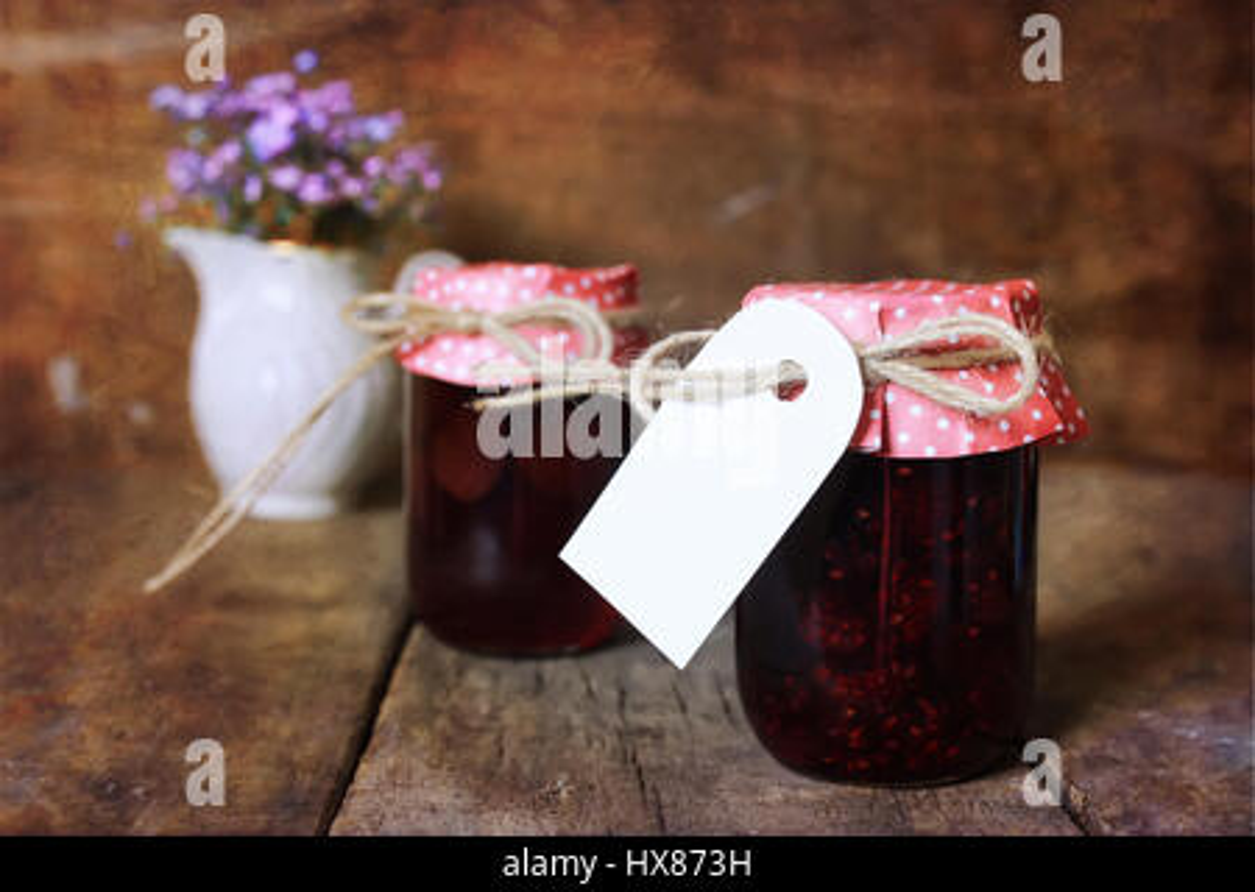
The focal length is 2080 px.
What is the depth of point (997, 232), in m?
0.790
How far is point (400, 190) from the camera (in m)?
0.741
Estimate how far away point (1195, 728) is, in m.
0.508
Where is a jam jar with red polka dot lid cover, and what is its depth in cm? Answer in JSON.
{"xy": [910, 561], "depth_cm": 46.1}
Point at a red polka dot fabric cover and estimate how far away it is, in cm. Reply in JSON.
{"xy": [918, 413], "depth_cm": 45.0}
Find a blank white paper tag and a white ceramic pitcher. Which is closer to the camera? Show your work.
Blank white paper tag: at (720, 480), depth ~ 45.9 cm
White ceramic pitcher: at (285, 369), depth ~ 71.3 cm
Compare the depths: 45.9 < 71.3
Answer: blank white paper tag
